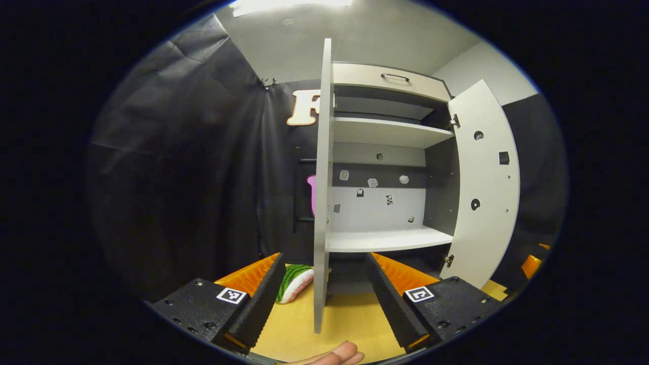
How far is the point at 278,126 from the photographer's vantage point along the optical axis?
0.87 metres

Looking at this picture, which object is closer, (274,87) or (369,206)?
(369,206)

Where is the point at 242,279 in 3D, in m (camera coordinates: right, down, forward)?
(-0.059, 0.077, 0.087)

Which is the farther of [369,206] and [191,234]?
[369,206]

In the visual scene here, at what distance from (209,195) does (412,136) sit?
31.96 inches

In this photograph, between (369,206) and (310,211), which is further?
(310,211)

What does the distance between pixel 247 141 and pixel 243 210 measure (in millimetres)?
405

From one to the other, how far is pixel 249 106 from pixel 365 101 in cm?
59.8

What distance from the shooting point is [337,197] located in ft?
2.42

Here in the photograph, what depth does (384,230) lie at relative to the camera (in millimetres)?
662

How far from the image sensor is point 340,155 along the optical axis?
726mm

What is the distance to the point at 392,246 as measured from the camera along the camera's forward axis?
0.45m

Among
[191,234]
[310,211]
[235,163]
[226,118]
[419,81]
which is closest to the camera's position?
[191,234]

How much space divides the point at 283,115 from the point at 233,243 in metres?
0.84

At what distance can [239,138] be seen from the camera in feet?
2.18

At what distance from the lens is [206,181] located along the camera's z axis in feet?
1.54

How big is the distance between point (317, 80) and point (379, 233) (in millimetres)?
1068

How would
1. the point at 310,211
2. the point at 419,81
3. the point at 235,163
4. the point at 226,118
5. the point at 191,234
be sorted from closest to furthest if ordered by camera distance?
the point at 191,234 < the point at 419,81 < the point at 226,118 < the point at 235,163 < the point at 310,211

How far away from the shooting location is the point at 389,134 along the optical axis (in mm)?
539

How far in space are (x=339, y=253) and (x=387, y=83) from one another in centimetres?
87.5

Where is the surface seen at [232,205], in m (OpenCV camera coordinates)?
(-0.424, 0.106, 0.658)

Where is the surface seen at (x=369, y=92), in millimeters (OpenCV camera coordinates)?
(162, -376, 475)

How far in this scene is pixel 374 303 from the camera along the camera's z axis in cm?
48.6
